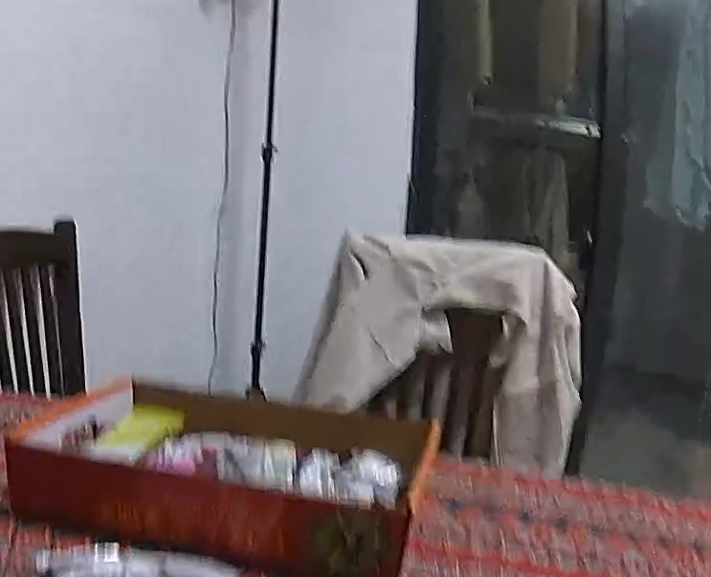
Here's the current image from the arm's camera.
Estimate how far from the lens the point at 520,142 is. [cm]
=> 215.4 cm
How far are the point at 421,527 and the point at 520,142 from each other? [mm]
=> 1784 mm
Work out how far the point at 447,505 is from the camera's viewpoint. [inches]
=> 24.1 in
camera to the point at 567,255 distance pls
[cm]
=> 210.3 cm
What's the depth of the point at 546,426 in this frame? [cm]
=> 130.1 cm
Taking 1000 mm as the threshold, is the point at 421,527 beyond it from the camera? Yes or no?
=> No
